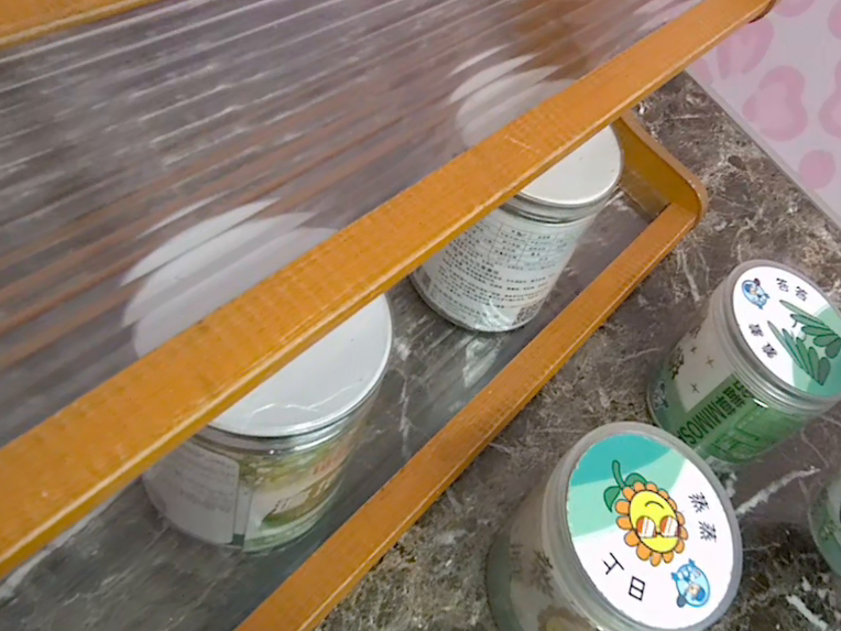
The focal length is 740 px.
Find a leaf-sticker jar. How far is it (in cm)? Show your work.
Position in the image: (763, 366)
Endpoints: (698, 326), (819, 414)
Apparent span = √((819 - 698)² + (414 - 326)²) = 150 px
Actual span ≈ 7.3 cm
Depth = focal length × actual span / apparent span = 740 × 7.3 / 150 = 36.0 cm
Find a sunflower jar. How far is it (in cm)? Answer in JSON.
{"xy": [616, 558], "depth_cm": 28.1}
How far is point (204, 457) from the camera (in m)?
0.239
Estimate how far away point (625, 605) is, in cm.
27.2
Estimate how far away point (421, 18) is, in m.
0.288
